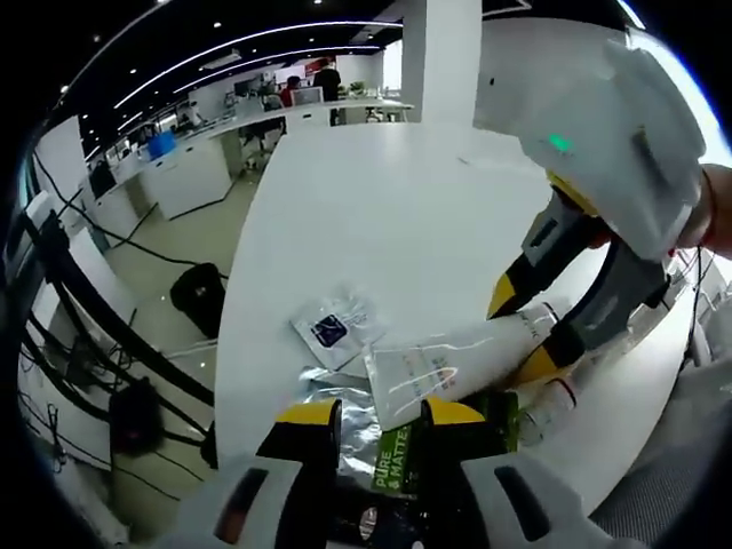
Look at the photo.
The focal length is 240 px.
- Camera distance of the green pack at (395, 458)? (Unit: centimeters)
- 12 cm
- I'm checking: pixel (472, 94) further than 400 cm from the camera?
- No
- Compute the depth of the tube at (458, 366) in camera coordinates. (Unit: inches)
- 6 in
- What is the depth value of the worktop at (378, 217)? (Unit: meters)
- 0.30 m
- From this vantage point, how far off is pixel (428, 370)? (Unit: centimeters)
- 15 cm
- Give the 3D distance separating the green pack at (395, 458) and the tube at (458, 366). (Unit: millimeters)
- 72 mm
